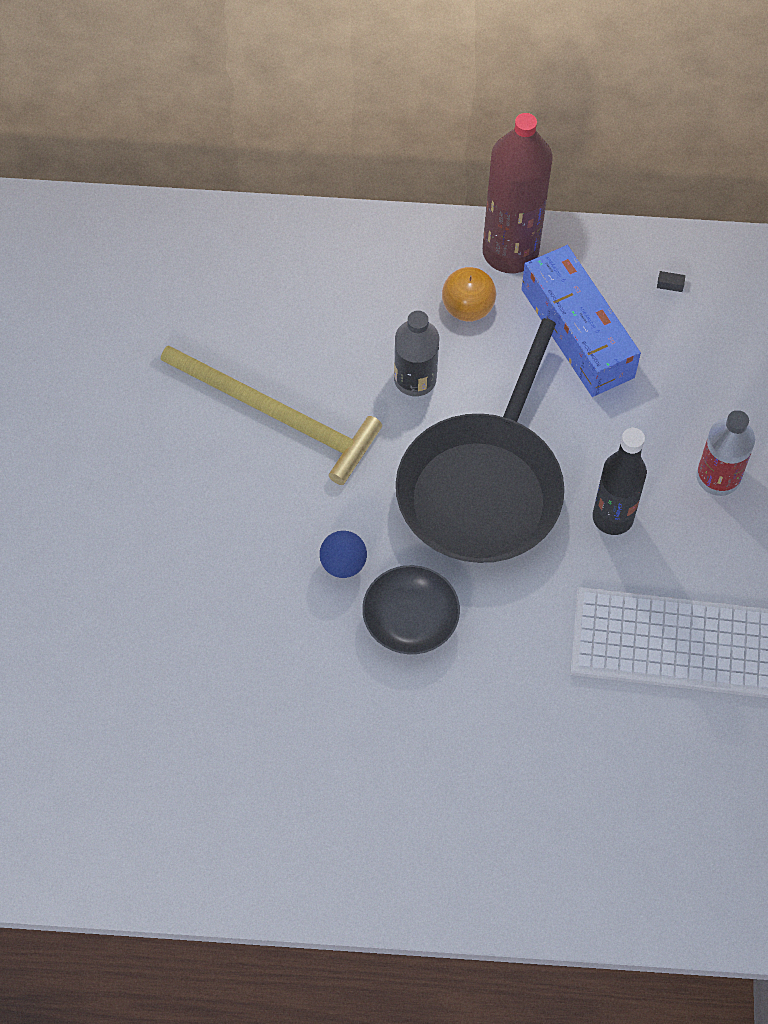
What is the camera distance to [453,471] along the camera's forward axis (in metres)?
2.80

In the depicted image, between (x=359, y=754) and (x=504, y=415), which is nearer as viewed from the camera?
(x=359, y=754)

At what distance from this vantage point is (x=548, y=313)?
2.88 metres

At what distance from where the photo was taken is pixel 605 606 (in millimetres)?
2690

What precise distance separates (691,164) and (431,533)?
31.93 inches

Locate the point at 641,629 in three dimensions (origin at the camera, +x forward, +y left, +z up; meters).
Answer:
(2.672, -0.356, -0.162)

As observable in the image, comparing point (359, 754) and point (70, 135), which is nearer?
point (359, 754)

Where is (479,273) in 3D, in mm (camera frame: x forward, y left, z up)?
(2873, -142, 355)

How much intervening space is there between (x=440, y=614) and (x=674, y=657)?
0.33 m

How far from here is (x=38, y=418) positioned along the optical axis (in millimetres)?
2834

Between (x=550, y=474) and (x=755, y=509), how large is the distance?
0.30 metres

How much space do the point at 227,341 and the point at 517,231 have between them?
46.3cm

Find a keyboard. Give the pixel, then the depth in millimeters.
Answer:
(670,642), 2663 millimeters

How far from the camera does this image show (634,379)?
9.433 feet

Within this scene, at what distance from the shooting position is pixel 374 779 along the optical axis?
258.6 cm

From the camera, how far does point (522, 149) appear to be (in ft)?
8.94

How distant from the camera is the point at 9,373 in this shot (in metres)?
2.87

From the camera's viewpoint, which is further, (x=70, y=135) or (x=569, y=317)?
(x=70, y=135)
